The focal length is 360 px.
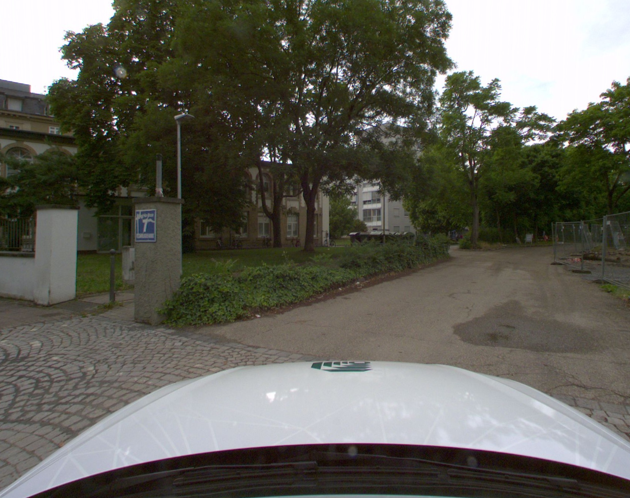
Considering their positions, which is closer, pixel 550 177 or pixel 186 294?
pixel 186 294

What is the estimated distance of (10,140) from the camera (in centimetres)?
2332

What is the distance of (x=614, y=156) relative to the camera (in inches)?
863

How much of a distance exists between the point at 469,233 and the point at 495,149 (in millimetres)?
7995

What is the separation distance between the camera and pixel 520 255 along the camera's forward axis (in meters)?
22.9

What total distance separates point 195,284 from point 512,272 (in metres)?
12.1

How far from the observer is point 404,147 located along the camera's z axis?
45.7 feet

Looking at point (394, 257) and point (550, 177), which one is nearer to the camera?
point (394, 257)

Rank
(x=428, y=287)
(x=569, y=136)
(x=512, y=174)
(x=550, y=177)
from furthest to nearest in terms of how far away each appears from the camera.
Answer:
(x=550, y=177)
(x=512, y=174)
(x=569, y=136)
(x=428, y=287)

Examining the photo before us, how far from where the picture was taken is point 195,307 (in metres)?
5.94

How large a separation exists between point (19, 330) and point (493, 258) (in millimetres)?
20527

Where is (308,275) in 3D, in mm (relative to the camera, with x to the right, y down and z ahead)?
(-124, 561, 7898)

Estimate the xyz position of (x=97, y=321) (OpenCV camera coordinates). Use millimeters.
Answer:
(-3593, 1169, 6317)

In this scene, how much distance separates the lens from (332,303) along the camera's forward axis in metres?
7.29

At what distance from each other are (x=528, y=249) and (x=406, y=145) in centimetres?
2084

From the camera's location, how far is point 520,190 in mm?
30162

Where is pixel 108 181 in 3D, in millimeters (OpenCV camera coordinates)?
(-10655, -3490, 19170)

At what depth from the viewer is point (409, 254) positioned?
14.4 metres

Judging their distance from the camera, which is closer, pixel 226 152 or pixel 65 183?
pixel 226 152

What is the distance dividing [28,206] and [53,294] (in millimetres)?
15252

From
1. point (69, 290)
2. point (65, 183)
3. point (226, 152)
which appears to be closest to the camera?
point (69, 290)

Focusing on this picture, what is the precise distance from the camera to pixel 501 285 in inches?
387

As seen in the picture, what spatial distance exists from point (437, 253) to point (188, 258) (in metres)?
12.9
